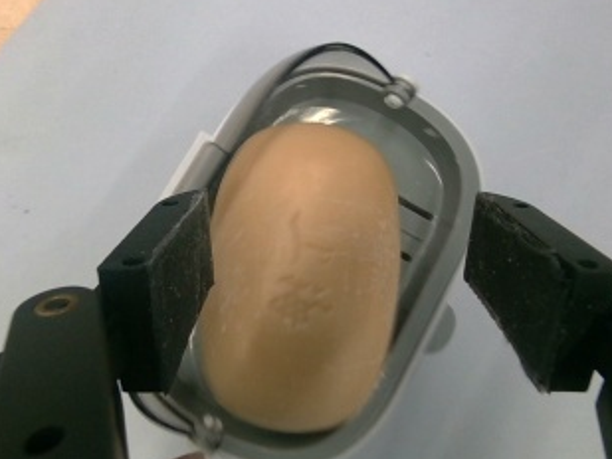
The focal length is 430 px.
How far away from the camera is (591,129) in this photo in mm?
186

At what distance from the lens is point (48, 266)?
0.580 feet

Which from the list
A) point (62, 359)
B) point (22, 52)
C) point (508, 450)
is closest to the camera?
point (62, 359)

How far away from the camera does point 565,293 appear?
71 millimetres

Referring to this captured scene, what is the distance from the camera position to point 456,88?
7.54 inches

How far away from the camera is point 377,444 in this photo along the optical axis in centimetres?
17.0

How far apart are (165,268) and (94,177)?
0.13 meters

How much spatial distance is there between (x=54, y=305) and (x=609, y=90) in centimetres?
22.4

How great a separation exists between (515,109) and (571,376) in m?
0.15

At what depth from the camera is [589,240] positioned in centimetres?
18.1

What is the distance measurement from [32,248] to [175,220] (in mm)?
126

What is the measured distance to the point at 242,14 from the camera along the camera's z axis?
0.20m

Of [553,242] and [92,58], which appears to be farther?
[92,58]

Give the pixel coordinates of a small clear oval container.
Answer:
(442, 163)

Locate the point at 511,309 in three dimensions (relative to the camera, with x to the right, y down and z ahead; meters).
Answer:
(0.042, 0.016, 0.087)

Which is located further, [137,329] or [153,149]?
[153,149]

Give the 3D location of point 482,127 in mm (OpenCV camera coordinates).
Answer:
(78, -45, 189)

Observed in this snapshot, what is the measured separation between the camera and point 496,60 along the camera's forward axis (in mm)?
194
